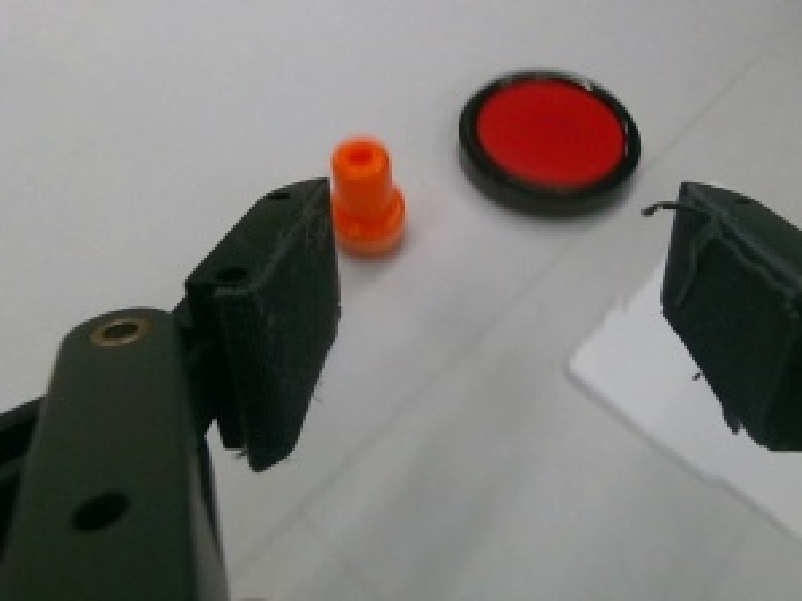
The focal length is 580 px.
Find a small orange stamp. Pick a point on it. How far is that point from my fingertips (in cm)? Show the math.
Where the fingertips would meet: at (489, 254), depth ≈ 10.8 cm
Small orange stamp: at (368, 197), depth ≈ 18.0 cm
Ahead = object depth − fingertip depth = 18.0 − 10.8 = 7.2 cm
Right of the fingertips ≈ -3.4 cm
Down from the fingertips ≈ -2.1 cm
Total distance = √(ahead² + right² + down²) = √(7.2² + (-3.4)² + (-2.1)²) = 8.2 cm
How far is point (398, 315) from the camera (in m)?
0.18
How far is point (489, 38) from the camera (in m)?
0.27
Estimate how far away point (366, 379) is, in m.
0.17
